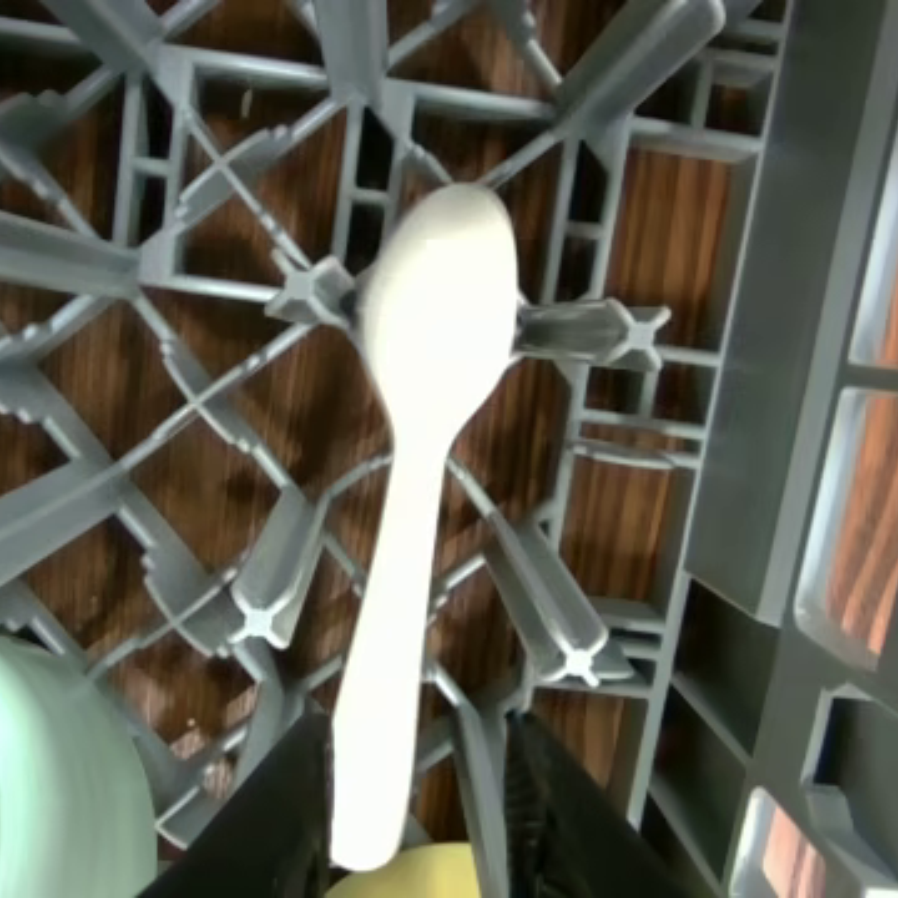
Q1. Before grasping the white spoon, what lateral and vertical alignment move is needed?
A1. 0.4cm right / 3.4cm up

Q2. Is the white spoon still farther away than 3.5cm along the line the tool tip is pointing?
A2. yes

